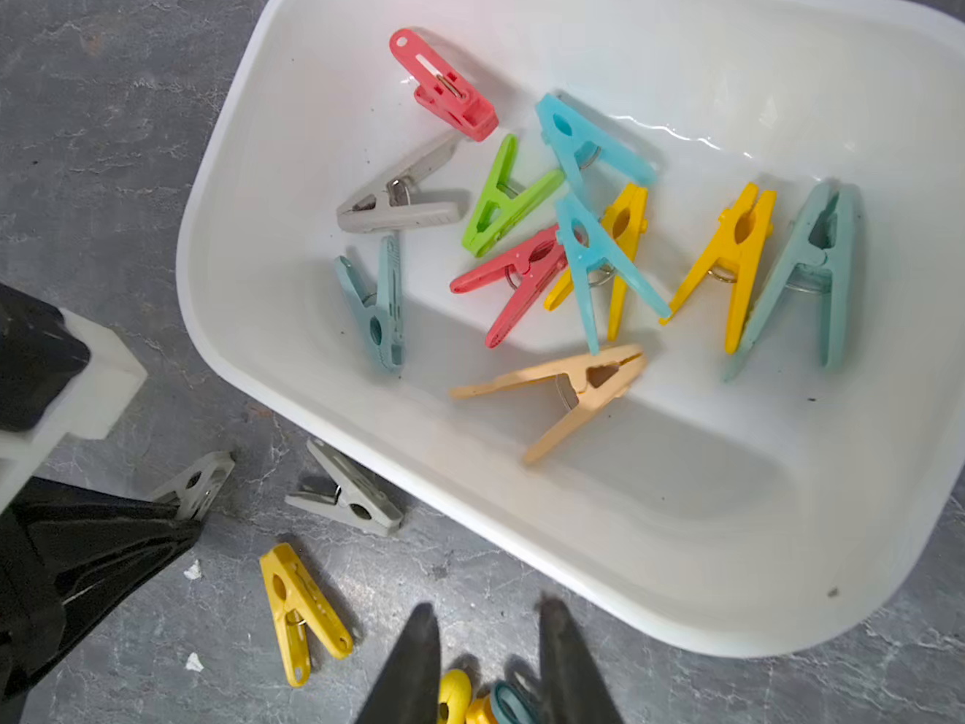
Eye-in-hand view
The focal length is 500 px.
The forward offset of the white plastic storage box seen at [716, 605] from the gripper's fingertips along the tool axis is 3.2 centimetres.
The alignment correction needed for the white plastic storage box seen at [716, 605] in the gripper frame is 6.5 centimetres to the right and 3.1 centimetres down.
